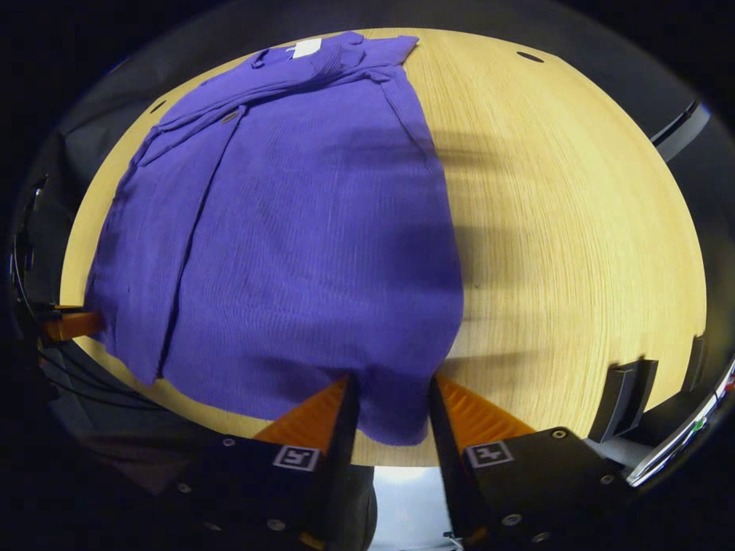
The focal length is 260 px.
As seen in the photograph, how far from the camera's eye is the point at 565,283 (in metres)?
0.13

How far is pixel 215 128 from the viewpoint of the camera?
182mm

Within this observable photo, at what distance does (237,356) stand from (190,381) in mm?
52

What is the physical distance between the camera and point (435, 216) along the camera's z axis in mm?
142

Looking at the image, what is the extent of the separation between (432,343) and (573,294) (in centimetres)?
10.1

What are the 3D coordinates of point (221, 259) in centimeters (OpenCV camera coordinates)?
(-9.4, -1.2, 14.7)

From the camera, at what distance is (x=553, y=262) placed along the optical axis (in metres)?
0.13

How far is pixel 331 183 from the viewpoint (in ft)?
0.50

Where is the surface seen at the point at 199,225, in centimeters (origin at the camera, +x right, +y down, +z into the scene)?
(-12.2, -4.2, 15.5)

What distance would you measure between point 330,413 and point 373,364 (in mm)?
39

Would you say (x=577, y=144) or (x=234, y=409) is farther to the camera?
(x=577, y=144)

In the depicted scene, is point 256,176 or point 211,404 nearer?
point 211,404

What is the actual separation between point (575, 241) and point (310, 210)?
178 millimetres

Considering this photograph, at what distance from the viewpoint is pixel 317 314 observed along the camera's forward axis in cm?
13.4

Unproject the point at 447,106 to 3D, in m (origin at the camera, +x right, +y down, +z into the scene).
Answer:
(0.068, -0.174, 0.177)

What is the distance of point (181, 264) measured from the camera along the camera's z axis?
14.8 cm

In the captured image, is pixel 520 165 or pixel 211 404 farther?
pixel 520 165

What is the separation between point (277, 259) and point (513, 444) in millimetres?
151

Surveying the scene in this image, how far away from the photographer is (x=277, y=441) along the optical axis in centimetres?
7.5

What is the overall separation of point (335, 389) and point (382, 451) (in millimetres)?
59

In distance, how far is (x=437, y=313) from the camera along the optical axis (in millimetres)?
130
